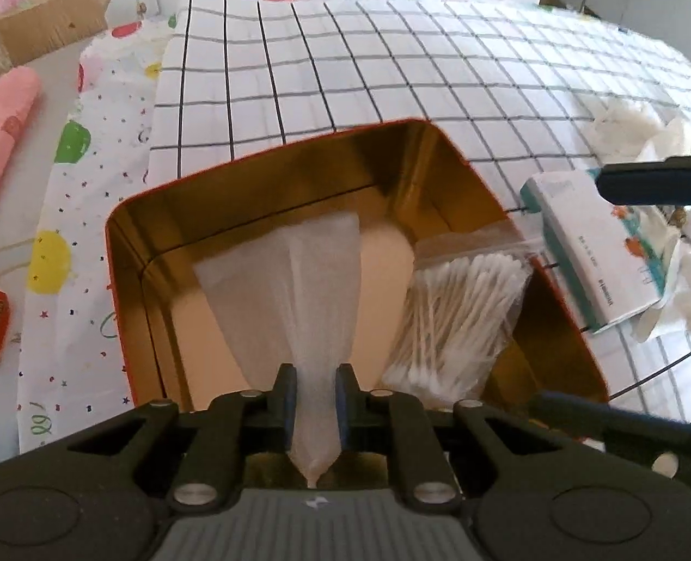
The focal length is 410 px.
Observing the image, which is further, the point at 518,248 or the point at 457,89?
the point at 457,89

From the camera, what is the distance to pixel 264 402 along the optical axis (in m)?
0.105

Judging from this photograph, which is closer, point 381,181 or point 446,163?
point 446,163

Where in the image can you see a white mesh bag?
(298, 284)

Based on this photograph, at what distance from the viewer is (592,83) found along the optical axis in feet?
1.203

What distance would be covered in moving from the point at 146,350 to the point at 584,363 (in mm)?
197

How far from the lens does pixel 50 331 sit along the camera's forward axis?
0.657 feet

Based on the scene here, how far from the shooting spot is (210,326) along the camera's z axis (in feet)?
0.694

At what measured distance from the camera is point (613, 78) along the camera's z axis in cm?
38.4

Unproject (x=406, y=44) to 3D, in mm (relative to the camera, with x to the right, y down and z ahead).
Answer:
(64, -234, 355)

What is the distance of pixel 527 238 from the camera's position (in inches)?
6.94

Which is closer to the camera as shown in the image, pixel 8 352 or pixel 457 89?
pixel 8 352

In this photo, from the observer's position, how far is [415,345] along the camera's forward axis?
0.177 m

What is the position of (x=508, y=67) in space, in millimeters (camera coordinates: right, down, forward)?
(172, -216, 354)

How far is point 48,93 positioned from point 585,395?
1.649 ft

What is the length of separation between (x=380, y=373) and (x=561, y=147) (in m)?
0.253

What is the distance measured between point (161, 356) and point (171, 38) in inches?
11.65

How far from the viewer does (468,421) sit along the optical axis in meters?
0.084
